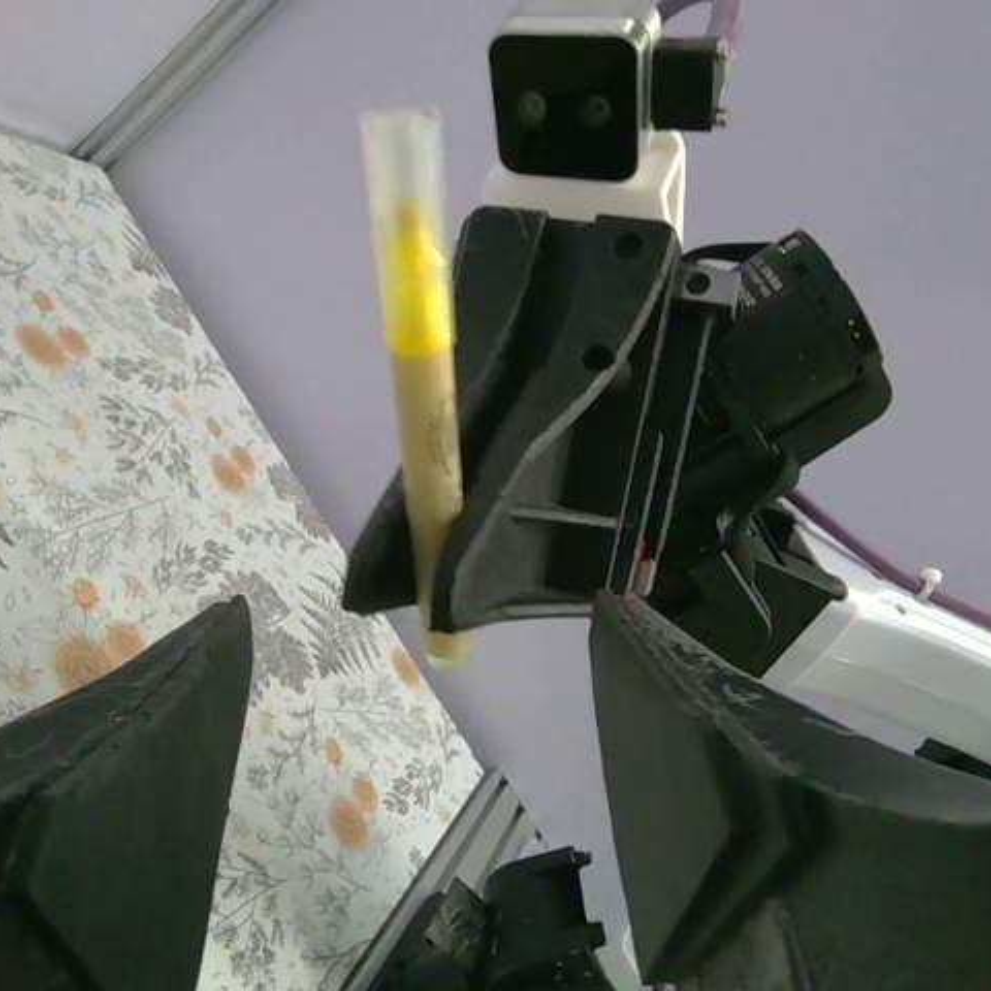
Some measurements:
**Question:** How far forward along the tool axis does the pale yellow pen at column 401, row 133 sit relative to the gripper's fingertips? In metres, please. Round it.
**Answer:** 0.05

